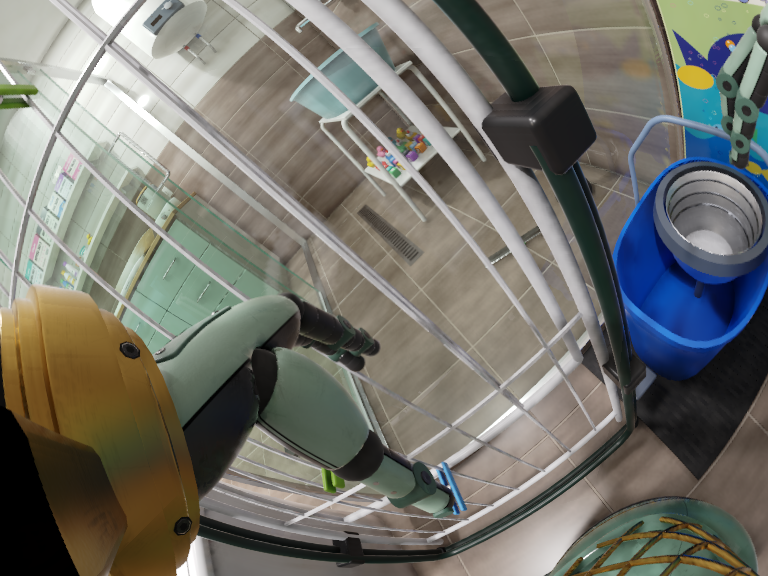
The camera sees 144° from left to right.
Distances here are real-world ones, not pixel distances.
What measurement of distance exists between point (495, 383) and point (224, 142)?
28.2cm

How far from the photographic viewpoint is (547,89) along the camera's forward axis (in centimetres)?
11.5

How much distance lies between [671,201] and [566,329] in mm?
425

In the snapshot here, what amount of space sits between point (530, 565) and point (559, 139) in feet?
2.419

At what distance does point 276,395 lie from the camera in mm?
69

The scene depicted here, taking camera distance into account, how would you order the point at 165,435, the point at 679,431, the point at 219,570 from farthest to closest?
1. the point at 679,431
2. the point at 219,570
3. the point at 165,435

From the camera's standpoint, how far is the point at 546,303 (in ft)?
0.817

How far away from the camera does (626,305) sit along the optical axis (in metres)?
0.349

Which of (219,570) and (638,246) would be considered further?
(638,246)

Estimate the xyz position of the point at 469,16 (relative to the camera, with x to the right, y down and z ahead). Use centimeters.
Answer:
(4.0, -12.7, 9.9)

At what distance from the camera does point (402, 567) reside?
0.515 m

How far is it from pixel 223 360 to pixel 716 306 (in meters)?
0.842

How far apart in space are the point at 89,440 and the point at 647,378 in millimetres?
667

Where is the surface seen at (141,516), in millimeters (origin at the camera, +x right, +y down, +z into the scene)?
(-31, 30, 23)

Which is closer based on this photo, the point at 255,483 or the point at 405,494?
the point at 405,494

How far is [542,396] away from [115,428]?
38.7 centimetres

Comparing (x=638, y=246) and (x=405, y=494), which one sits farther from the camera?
(x=638, y=246)

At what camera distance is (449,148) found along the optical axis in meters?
0.169

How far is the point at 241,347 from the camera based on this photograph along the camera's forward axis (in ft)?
0.227

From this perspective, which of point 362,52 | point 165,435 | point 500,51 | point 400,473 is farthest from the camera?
point 362,52

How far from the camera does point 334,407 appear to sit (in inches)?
3.00

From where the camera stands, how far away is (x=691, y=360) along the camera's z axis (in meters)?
0.293

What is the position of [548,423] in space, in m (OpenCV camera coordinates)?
(0.368, 0.303, 0.572)
